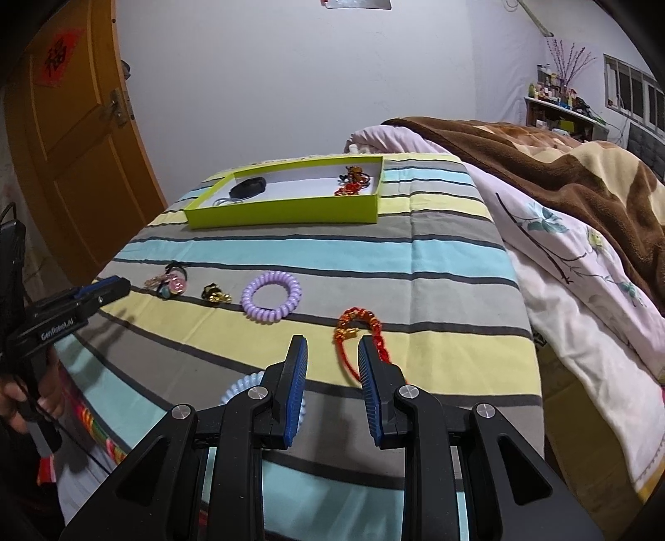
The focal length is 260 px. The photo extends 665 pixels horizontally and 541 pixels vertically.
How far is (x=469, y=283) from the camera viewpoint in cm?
18.5

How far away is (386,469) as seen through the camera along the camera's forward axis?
4.06 inches

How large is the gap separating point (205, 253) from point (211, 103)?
1225 mm

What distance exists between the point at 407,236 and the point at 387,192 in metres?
0.111

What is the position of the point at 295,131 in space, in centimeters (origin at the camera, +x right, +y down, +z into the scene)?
(-19.1, -80.8, 122.2)

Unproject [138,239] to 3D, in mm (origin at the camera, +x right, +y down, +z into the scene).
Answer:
(-354, -73, 369)

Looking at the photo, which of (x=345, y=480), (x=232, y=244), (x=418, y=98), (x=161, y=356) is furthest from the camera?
(x=418, y=98)

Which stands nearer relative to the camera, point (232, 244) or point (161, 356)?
point (161, 356)

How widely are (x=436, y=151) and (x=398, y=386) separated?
604 millimetres

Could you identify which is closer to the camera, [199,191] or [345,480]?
[345,480]

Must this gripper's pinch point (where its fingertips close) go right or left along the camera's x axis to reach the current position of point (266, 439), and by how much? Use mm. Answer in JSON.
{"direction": "left", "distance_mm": 20}

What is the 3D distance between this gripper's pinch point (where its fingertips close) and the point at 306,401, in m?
0.042

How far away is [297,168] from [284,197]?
76 mm

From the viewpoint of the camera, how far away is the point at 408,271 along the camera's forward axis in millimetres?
209

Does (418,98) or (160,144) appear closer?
(160,144)

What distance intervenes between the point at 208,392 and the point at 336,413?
0.089 metres

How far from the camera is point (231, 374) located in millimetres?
160

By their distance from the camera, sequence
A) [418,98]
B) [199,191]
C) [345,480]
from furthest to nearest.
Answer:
[418,98]
[199,191]
[345,480]

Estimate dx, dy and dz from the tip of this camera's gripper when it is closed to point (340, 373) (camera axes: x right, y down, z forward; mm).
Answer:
(5, 22, 24)

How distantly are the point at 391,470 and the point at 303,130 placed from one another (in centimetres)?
146.4

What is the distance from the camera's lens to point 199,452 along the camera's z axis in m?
0.060

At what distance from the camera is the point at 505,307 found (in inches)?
6.34

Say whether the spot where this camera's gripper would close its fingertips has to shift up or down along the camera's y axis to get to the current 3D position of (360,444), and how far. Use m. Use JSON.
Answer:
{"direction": "down", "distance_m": 0.052}

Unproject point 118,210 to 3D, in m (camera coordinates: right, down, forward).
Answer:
(-1.026, -0.334, 0.887)

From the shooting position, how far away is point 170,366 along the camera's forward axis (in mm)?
168

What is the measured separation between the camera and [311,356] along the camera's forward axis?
16.5 centimetres

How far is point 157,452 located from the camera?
0.048 metres
